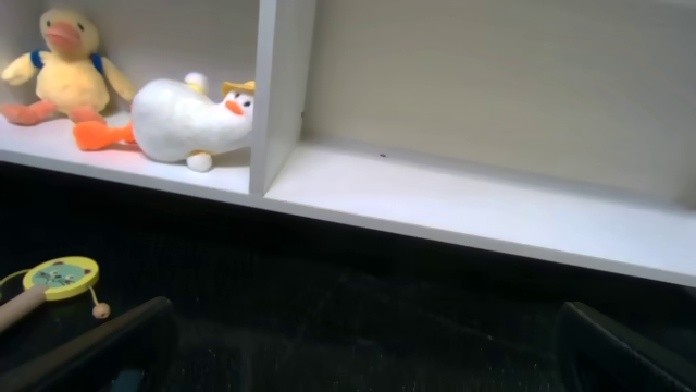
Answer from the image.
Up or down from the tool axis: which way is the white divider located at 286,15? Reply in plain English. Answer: To aim directly at the white divider located at 286,15, the end effector must shift, in its own frame, up.
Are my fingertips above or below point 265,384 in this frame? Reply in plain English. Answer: In the frame, the fingertips are above point 265,384.
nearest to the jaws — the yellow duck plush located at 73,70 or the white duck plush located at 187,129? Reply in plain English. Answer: Closest is the white duck plush.
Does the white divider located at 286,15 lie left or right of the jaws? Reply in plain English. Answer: The answer is left.
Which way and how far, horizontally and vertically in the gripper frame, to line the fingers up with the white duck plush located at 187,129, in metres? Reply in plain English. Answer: It's 0.145 metres to the left and 0.020 metres down.
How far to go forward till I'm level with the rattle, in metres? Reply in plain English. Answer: Around 0.150 metres forward.
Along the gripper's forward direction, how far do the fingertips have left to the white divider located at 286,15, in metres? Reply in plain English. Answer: Roughly 0.242 metres.
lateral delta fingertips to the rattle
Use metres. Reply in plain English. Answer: That's 0.237 metres to the left.
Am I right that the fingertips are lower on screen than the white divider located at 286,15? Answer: Yes.
